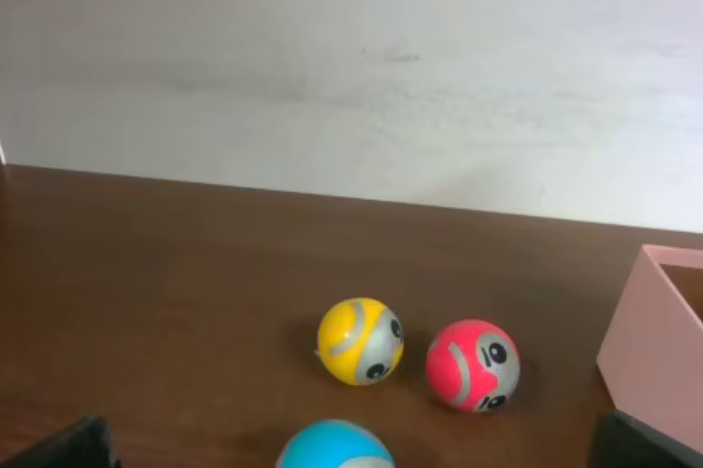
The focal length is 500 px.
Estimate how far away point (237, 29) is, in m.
0.575
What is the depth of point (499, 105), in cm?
57.6
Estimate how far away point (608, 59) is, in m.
0.538
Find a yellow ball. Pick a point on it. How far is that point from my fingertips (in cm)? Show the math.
Where the fingertips would meet: pixel (353, 440), depth ≈ 9.5 cm
Yellow ball: pixel (361, 332), depth ≈ 32.1 cm
Ahead = object depth - fingertip depth = 32.1 - 9.5 = 22.6 cm
Right of the fingertips ≈ 0.3 cm
Down from the fingertips ≈ 1.0 cm
Straight-line distance = √(ahead² + right² + down²) = √(22.6² + 0.3² + 1.0²) = 22.6 cm
